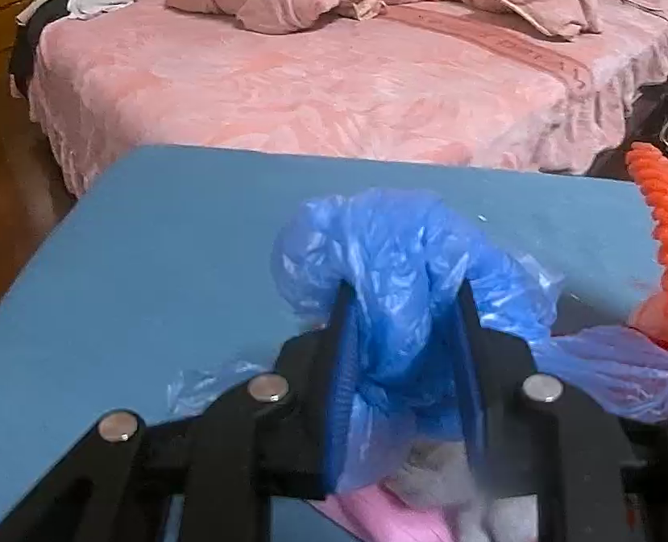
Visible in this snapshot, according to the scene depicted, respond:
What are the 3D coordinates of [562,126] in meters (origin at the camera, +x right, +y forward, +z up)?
(0.408, 0.796, 0.251)

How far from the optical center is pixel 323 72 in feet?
2.385

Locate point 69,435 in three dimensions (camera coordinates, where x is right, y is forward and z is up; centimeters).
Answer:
(-15.3, 24.6, -10.0)

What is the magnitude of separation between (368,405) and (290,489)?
0.053m

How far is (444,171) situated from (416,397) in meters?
0.334

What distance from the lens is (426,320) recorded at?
11.9 cm

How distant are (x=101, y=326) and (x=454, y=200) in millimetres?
286

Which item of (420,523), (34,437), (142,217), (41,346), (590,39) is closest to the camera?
(420,523)

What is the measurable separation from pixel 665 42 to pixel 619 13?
0.613 ft

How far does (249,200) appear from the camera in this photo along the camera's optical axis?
1.340 feet

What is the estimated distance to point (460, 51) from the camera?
2.673 ft

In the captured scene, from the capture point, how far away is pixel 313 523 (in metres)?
0.216

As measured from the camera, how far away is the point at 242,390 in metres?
0.085

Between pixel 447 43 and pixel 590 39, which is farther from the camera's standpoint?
pixel 590 39

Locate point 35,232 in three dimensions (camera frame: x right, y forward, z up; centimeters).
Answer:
(-88.7, 127.7, 7.0)

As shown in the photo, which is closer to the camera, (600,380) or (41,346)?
(600,380)

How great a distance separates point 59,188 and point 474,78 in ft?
4.394

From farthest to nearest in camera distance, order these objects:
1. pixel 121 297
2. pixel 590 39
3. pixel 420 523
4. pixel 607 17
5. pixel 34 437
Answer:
pixel 607 17
pixel 590 39
pixel 121 297
pixel 34 437
pixel 420 523

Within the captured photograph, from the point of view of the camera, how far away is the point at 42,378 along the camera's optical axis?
27.2cm

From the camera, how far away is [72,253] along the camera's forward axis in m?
0.362

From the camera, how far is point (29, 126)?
1.780 metres

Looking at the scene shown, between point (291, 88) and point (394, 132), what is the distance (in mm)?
190

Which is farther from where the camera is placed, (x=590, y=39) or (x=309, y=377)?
(x=590, y=39)
